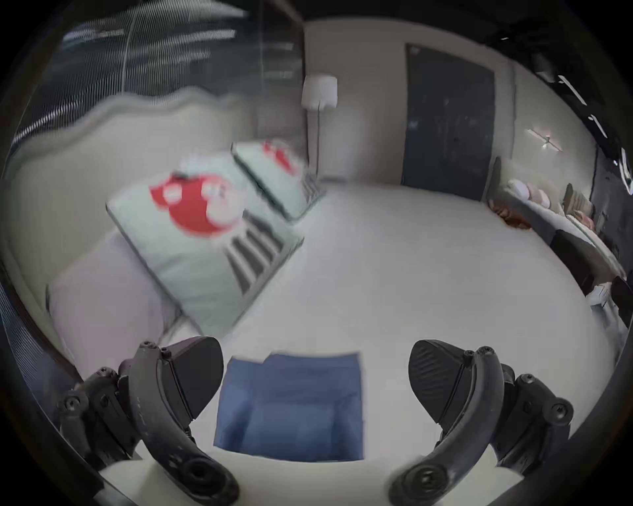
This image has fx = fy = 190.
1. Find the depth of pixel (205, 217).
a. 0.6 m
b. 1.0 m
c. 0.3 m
c. 0.3 m
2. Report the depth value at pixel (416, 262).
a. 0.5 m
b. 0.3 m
a. 0.5 m
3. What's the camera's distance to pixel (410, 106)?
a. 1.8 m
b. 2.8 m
a. 1.8 m
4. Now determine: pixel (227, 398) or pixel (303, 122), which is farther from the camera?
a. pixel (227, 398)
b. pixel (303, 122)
b. pixel (303, 122)
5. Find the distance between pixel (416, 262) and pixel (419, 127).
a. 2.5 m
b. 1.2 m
a. 2.5 m
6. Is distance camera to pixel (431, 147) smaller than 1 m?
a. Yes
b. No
b. No
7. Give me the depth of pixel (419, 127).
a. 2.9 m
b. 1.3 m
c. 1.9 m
c. 1.9 m
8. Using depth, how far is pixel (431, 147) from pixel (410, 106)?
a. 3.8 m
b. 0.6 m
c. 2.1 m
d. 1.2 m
b. 0.6 m
